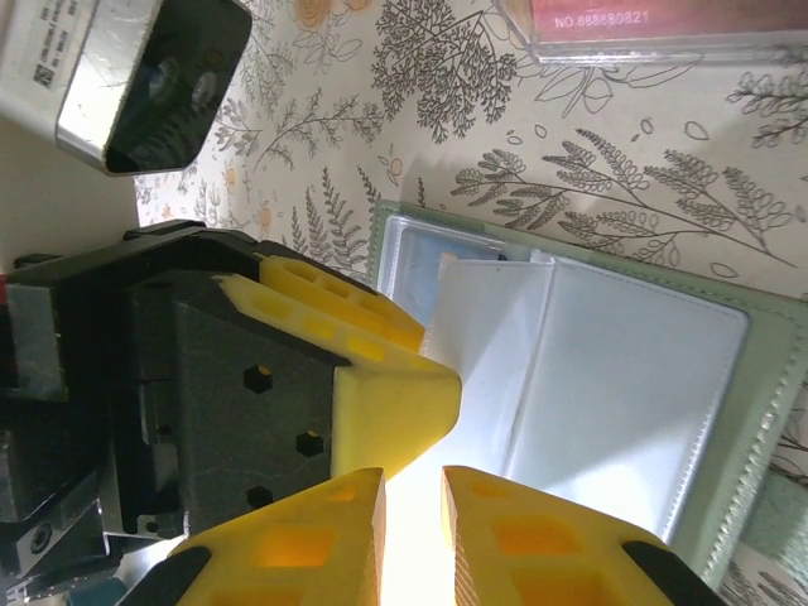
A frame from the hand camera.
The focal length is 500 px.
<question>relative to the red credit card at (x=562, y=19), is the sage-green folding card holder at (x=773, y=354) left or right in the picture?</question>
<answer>right</answer>
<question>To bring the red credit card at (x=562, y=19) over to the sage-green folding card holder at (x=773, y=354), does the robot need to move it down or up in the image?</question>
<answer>down</answer>
